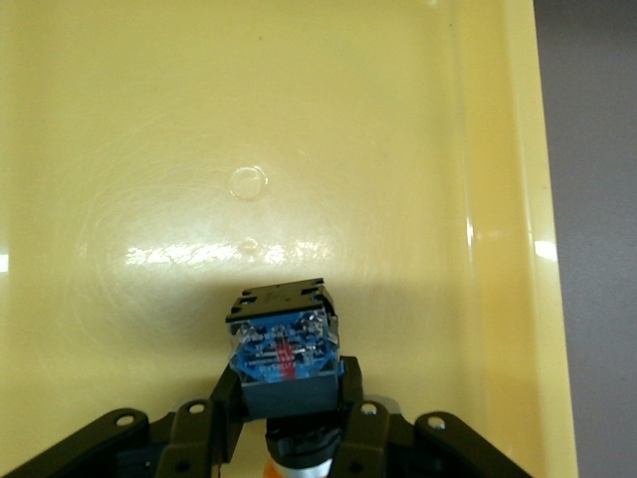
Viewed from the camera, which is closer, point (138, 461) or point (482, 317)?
point (138, 461)

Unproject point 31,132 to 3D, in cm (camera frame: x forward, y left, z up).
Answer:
(16.5, 12.6, 4.7)

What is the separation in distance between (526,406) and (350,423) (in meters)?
0.103

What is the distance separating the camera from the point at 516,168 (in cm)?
17.2

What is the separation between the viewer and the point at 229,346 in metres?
0.169

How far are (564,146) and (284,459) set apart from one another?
0.207m

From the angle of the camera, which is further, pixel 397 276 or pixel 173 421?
pixel 397 276

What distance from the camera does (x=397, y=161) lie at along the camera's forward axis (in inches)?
7.48

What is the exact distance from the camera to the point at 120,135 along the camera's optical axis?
0.562ft

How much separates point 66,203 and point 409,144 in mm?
160

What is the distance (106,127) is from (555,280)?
20.9 cm

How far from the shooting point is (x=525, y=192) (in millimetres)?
168

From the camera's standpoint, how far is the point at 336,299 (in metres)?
0.179

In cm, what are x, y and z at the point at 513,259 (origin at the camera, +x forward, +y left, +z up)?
(17.3, -8.7, -0.8)

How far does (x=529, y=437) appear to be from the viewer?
0.549 ft

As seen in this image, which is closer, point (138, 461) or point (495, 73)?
point (138, 461)

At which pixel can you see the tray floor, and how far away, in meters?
(148, 149), 0.172 meters

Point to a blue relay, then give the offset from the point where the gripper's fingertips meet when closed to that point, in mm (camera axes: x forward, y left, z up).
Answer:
(283, 349), offset (-35, 2, 24)

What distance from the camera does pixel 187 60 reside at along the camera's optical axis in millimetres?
179
